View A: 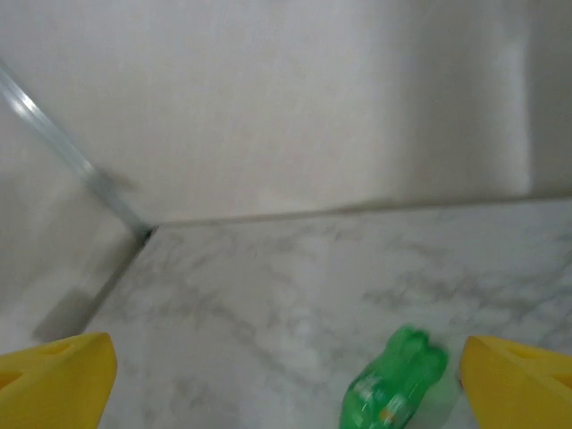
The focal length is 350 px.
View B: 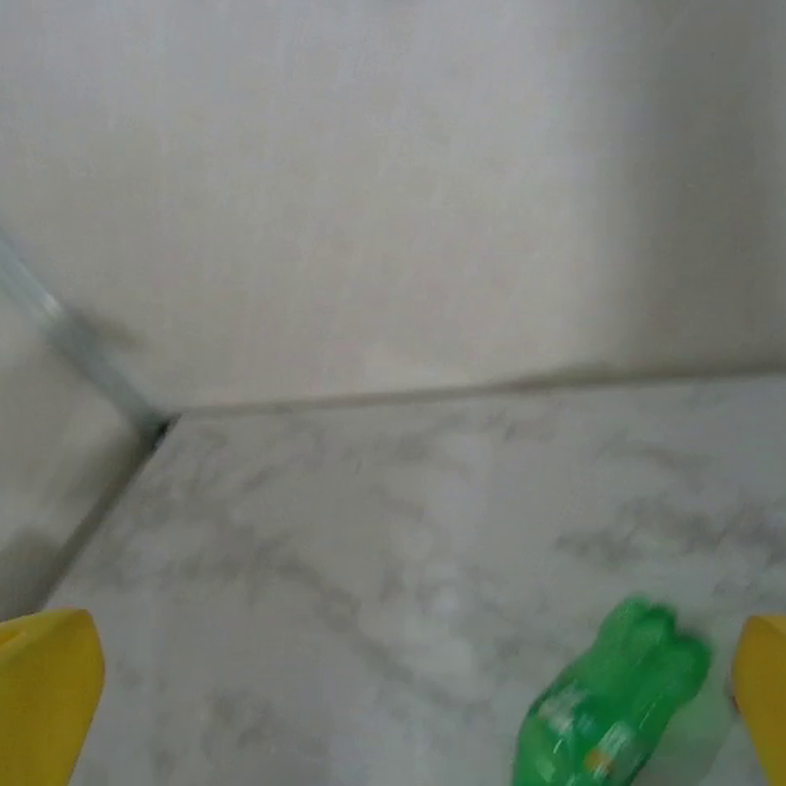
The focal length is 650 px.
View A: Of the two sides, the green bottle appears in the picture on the right.
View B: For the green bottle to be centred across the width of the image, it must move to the left.
